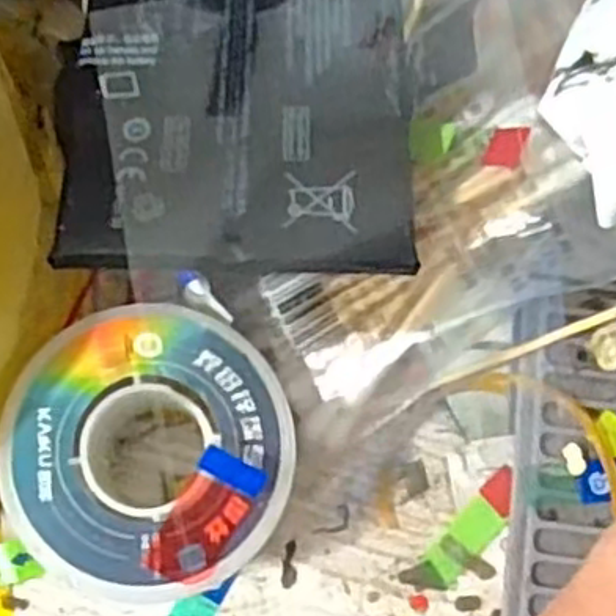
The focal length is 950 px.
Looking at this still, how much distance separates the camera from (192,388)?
0.582 feet

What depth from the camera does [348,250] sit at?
172mm

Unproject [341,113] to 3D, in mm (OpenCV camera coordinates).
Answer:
(6, -37, 183)

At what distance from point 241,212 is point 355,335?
0.03 meters

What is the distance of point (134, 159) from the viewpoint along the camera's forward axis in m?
0.18

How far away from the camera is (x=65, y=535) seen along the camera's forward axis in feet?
0.56

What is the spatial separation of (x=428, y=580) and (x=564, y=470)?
0.04 m

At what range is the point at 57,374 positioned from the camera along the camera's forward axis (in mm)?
176

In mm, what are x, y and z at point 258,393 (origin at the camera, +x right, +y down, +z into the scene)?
(-9, 16, 177)

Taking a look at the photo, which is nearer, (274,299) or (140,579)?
(140,579)

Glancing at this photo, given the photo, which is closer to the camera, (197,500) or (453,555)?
(197,500)

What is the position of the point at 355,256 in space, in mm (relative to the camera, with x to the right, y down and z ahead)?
(9, -9, 172)

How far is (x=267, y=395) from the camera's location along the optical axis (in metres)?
0.18

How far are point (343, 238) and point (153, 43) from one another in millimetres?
58

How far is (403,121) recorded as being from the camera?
0.18 m

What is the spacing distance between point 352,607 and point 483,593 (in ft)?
0.09

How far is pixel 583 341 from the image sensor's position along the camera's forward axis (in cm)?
20.5

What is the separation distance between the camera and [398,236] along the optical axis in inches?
6.78

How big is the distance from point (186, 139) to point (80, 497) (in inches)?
2.75

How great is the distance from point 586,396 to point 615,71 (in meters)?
0.07

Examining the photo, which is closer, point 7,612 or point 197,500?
point 197,500
